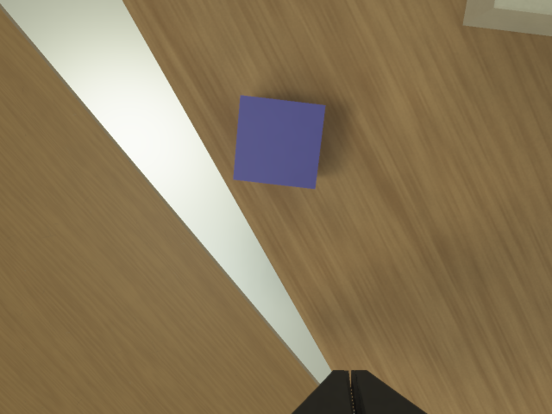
The block near (278,141), left of the hand or right of it? Use a full sentence.
Answer: Relative to the end effector, the block near (278,141) falls on the left.
The spot at pixel (221,234), left of the hand or right of it? Use a full sentence.
Answer: Relative to the end effector, the spot at pixel (221,234) falls on the left.
The spot at pixel (279,282), left of the hand or right of it? Use a full sentence.
Answer: Relative to the end effector, the spot at pixel (279,282) falls on the left.
how much sideways and how much vertical for the gripper to target the spot at pixel (372,55)
[cm] Use a full sentence.
Answer: For the TCP to aim directly at the spot at pixel (372,55), the required in-plane correction is 0.9cm to the right and 10.9cm up.
Up or down, and how much, to bring the fingers in line with the block near (278,141) in the wrist camera picture? [cm] Use a full sentence.
Answer: In the eye-in-hand camera, the up/down gap between the gripper's aim and the block near (278,141) is 7.8cm up.
